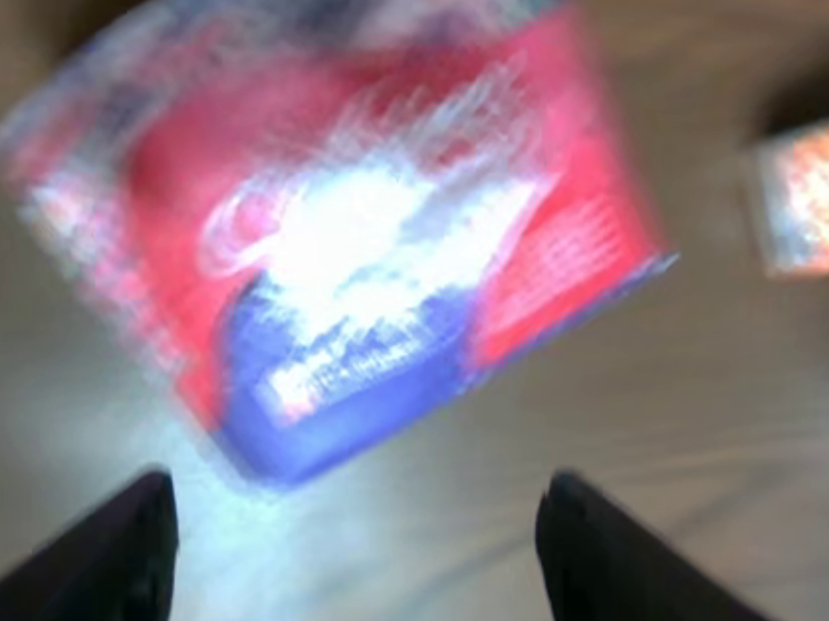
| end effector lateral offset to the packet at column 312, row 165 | 0.008 m to the left |
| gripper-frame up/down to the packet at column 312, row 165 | 0.034 m up |
